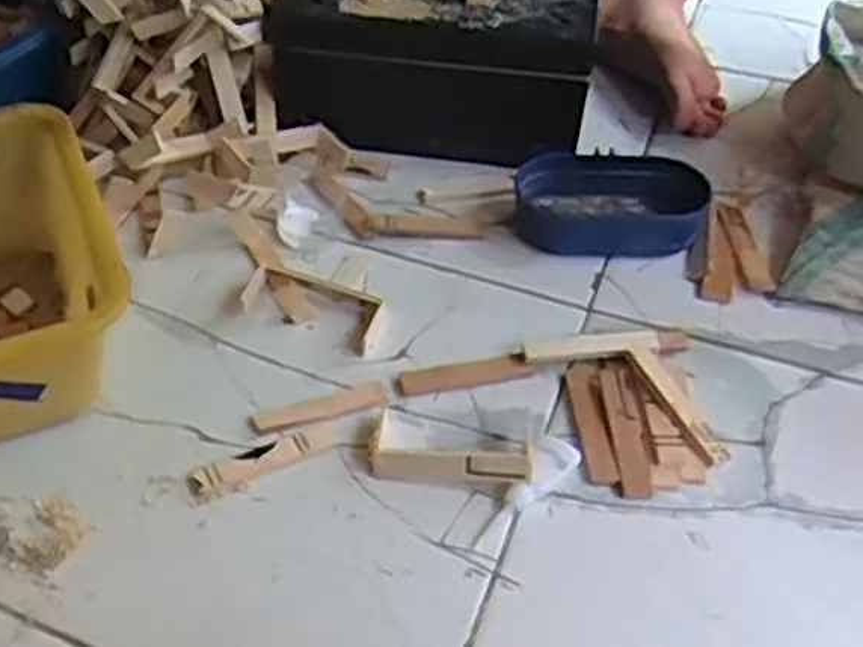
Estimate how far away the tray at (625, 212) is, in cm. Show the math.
Opposite edges: (514, 196), (711, 203)
True size ≈ 16.5 cm
Size in pixels = √((711 - 514)² + (203 - 196)²) = 197 px
Focal length ≈ 1020 px
Distance = focal length × true size / size in pixels = 1020 × 16.5 / 197 = 85.4 cm
